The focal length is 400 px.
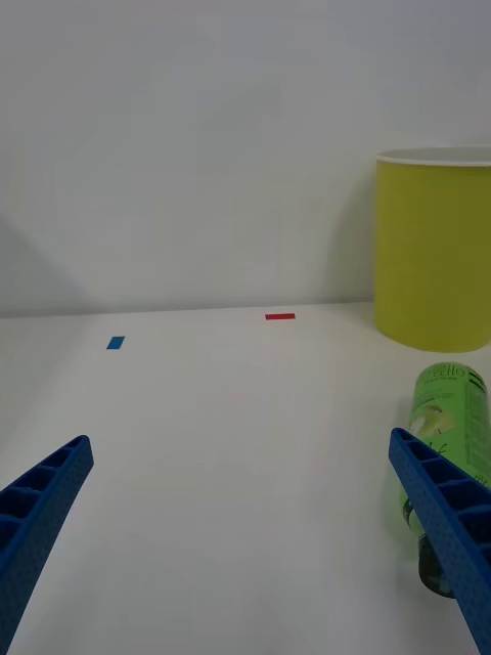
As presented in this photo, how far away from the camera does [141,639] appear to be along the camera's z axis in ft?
0.81

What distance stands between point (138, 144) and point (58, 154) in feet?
0.37

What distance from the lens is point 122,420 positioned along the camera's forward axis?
42.7cm

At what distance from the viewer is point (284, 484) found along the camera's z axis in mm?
345

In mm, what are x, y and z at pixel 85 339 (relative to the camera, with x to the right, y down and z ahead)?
(-238, 15, 601)

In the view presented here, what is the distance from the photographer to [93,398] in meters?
0.46

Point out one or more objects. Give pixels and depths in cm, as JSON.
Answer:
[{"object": "green bottle", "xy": [449, 422], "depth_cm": 31.2}, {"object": "light green bin", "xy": [434, 246], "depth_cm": 45.7}]

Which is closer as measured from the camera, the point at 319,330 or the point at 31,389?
the point at 31,389

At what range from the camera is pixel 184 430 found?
1.348 feet

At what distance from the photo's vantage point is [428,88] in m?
0.52

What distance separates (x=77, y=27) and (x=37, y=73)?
77 millimetres

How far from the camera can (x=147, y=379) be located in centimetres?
49.8

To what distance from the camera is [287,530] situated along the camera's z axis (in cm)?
30.6

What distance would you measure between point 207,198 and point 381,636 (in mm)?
531

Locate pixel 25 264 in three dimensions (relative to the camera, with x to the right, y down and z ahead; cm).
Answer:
(-34.6, -10.3, 63.2)

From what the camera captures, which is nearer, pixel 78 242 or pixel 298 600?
pixel 298 600

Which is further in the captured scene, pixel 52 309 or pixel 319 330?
pixel 52 309

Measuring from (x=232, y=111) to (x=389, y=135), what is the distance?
217 mm
